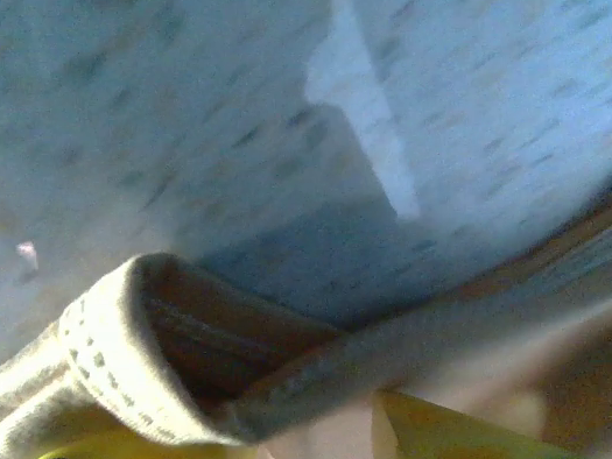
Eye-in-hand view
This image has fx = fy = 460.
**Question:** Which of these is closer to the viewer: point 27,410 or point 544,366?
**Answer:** Point 27,410.

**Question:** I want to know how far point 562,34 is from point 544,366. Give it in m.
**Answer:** 0.076 meters.

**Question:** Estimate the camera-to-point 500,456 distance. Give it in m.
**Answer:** 0.065 meters.

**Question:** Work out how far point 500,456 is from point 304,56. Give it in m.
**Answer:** 0.062 meters.

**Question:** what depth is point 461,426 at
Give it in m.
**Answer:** 0.072 meters.

